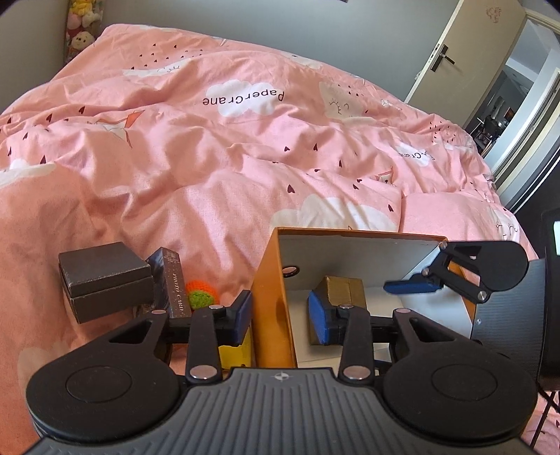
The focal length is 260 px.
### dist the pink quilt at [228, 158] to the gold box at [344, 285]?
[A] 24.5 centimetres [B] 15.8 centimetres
A

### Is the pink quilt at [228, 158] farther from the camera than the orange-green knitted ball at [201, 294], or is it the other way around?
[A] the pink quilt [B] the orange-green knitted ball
A

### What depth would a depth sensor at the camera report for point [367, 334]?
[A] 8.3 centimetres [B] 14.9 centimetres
A

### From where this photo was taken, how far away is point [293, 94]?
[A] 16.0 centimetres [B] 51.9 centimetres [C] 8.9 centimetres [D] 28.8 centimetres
B

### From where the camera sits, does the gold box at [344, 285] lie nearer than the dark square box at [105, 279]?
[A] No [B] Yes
A

